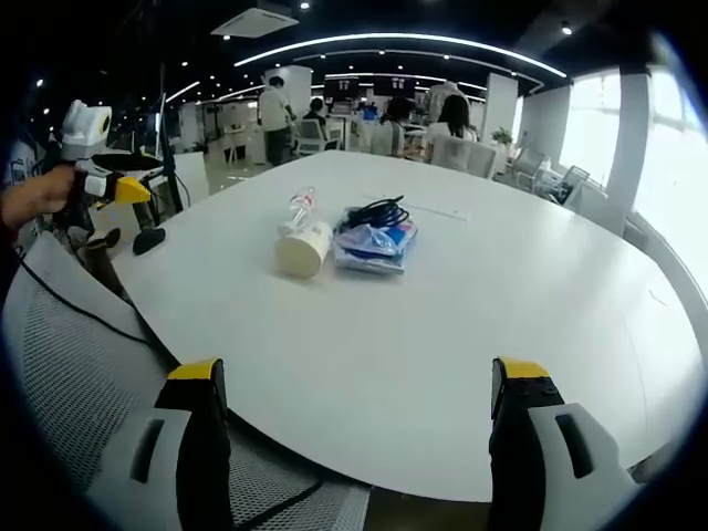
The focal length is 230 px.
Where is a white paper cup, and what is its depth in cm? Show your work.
Pixel: (301, 251)
Edge pixels: (276, 249), (328, 249)
Size in pixels = 328 - 276 = 52 px
Physical size ≈ 7.6 cm
Distance from the camera = focal length × physical size / size in pixels = 230 × 7.6 / 52 = 33.6 cm
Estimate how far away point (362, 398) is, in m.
0.194
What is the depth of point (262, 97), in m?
2.684
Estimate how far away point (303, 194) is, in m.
0.469
